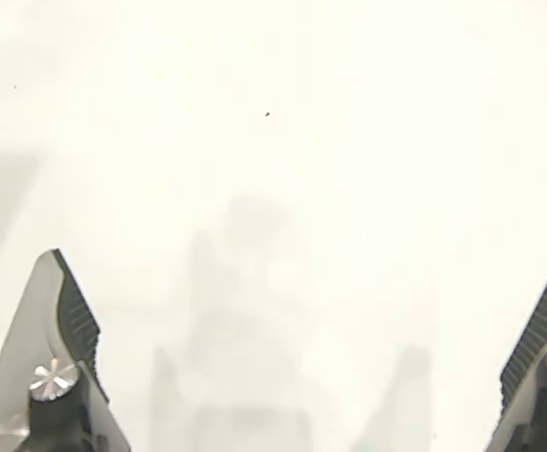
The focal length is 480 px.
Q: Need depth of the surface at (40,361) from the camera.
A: I'd estimate 89 mm.
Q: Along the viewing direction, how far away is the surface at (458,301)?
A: About 236 mm from the camera.
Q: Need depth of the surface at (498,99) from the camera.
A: About 302 mm from the camera.
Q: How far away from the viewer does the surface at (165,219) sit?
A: About 266 mm from the camera.
